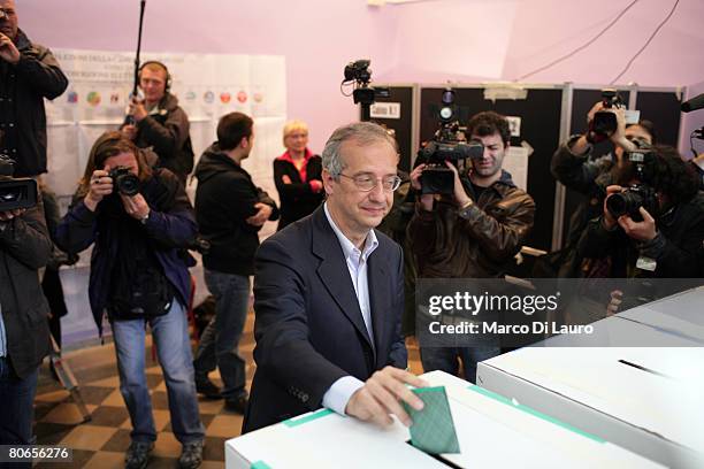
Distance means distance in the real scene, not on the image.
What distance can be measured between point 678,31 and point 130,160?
3.37m

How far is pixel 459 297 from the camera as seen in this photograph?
2678 millimetres

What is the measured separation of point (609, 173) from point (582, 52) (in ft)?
6.51

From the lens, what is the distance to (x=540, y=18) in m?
4.89

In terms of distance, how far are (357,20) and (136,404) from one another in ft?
12.5

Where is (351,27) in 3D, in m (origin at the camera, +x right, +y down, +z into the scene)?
(0.00, -1.74, 5.42)

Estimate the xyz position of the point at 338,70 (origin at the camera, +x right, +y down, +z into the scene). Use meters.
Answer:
(-0.11, -1.37, 5.39)

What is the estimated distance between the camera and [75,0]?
3992 mm

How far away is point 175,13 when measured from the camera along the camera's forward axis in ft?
14.6

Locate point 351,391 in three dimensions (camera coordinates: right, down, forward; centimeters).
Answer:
(0, 26, 107)

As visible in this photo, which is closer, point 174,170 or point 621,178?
point 621,178

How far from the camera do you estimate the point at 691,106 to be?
2.16m

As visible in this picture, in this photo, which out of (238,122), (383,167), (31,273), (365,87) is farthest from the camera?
(238,122)

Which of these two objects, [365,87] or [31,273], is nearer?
[31,273]

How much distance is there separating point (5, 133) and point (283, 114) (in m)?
2.30

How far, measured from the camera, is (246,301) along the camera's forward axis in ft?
11.2

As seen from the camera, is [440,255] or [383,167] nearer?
[383,167]

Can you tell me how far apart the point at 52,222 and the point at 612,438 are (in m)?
3.03

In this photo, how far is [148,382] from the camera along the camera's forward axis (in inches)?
148

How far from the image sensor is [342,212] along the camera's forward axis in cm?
159

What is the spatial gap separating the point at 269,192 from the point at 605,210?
10.0 feet

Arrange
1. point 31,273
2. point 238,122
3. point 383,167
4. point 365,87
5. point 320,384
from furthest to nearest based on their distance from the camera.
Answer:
point 238,122 → point 365,87 → point 31,273 → point 383,167 → point 320,384

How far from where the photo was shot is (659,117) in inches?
154
